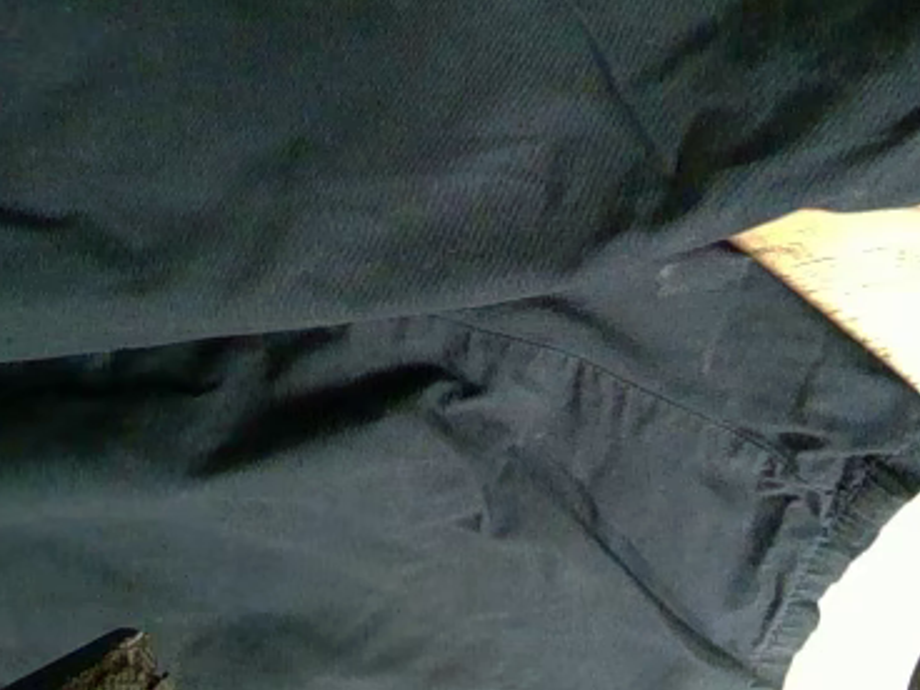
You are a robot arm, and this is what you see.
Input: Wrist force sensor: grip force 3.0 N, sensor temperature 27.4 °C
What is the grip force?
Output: The grip force is 3.0 N.
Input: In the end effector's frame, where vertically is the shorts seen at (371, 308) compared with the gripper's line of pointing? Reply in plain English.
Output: In the wrist view, the vertical jog that puts the tool tip in line with the shorts seen at (371, 308) is 0.7 inches up.
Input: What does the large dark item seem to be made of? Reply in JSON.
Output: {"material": "fabric"}
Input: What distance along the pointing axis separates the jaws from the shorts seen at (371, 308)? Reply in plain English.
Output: Counting only the direction the gripper points, the shorts seen at (371, 308) are ahead of the jaw tips by 3.0 inches.
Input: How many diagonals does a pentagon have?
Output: A pentagon has five diagonals.
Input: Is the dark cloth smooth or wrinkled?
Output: The dark cloth is wrinkled.
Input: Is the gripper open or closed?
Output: It can't be told from this photo, as too little of the gripper is in view.
